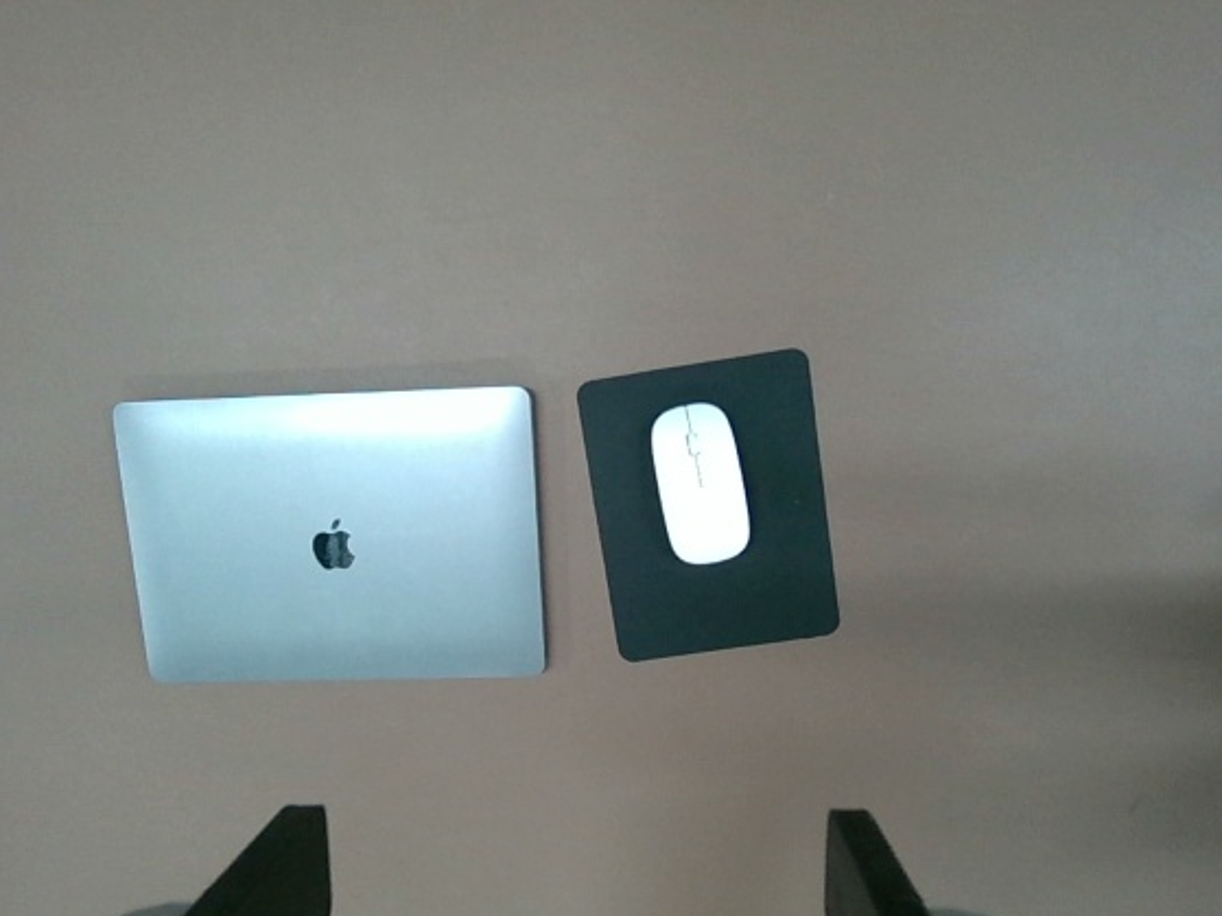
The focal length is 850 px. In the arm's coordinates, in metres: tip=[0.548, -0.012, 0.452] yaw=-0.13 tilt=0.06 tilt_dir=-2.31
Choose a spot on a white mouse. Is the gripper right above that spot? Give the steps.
White mouse: pixel (694, 438)
Going straight down, the gripper lands at: (637, 533)
Error right in the image ~ 0.041 m
Error up in the image ~ 0.069 m
Image right, in the arm's axes = (cos(yaw), sin(yaw)) = (cos(-0.13), sin(-0.13)) = (0.992, -0.130)
Image up, in the arm's axes = (-sin(yaw), cos(yaw)) = (0.130, 0.992)
Move = error right * image right + error up * image up = 0.041 * (0.992, -0.130) + 0.069 * (0.130, 0.992) = (0.050, 0.063) m
New position = tip + move = (0.548, -0.012) + (0.050, 0.063) = (0.598, 0.051) m
Distance to move = sqrt(0.050**2 + 0.063**2) = 0.080 m
Lined up (within 0.02 m)? 0.080 >= 0.02, so no
